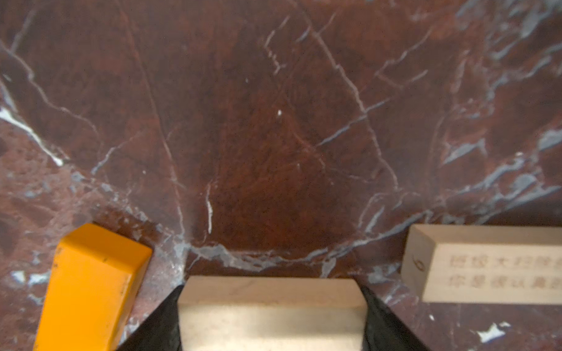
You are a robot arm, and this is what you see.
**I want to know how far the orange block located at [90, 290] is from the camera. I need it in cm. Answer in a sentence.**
The orange block located at [90, 290] sits about 7.5cm away.

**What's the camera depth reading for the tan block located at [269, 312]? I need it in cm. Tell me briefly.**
About 8.0cm from the camera.

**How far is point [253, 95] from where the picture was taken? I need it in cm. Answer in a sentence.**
I'd say 7.5cm.

